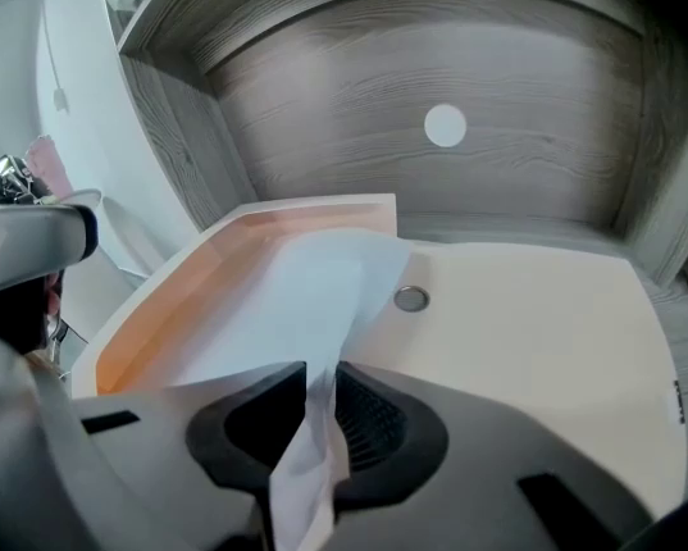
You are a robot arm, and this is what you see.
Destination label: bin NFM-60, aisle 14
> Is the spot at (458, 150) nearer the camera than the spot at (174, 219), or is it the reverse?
spot at (458, 150)
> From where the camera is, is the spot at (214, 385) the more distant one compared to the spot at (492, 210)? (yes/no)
No.
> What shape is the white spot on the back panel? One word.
Round
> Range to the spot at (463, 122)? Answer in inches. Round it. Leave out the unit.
7
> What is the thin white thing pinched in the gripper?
It is a thin, soft white sheet that looks like paper or tissue.
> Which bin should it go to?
Bin NFM-60
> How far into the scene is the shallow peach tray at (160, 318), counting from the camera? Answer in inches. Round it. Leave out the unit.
6
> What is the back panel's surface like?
Grey wood grain
